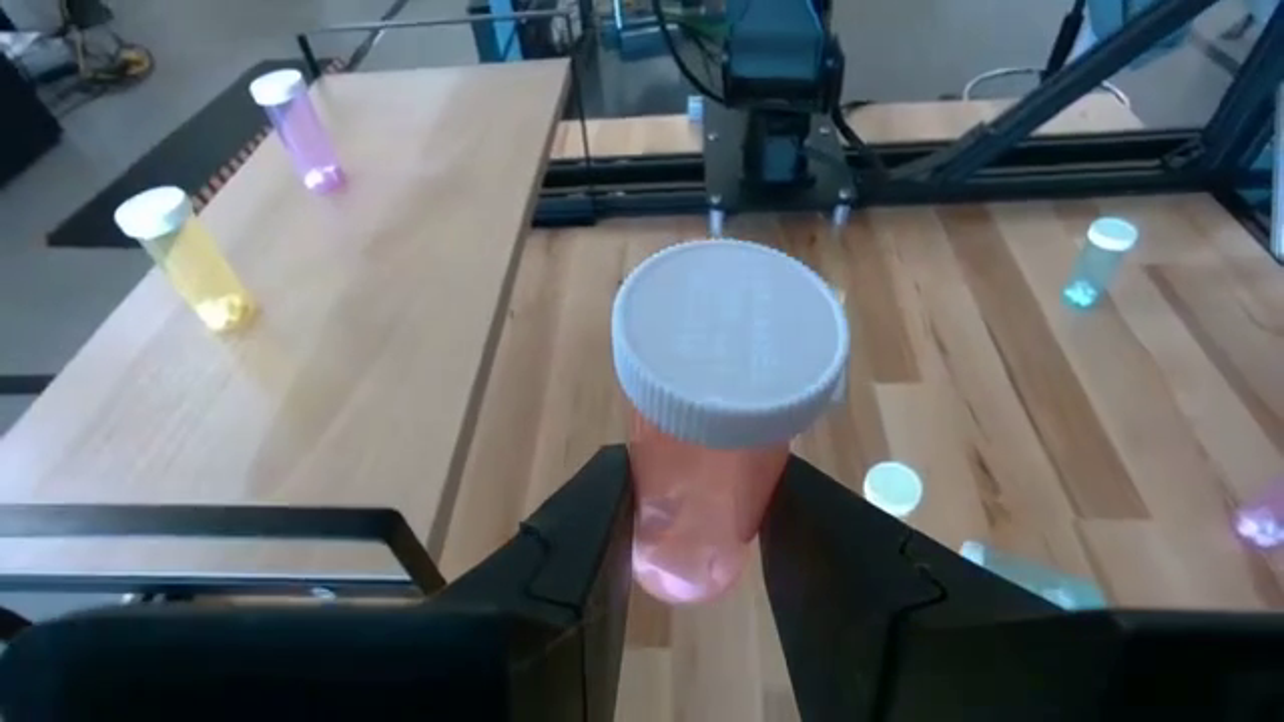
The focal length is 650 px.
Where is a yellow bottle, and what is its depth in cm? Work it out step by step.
Location: (157, 221)
Opposite edges: (169, 277), (212, 238)
Span in pixels = √((212 − 169)² + (277 − 238)²) = 58 px
Real span ≈ 2.4 cm
Distance from the camera = focal length × real span / span in pixels = 650 × 2.4 / 58 = 26.9 cm
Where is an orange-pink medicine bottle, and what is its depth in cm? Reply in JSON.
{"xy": [729, 319], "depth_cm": 7.0}
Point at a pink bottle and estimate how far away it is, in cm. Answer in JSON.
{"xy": [277, 89], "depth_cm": 34.2}
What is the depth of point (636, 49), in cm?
231.4
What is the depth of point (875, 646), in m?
0.07
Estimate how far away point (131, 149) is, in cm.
270.6
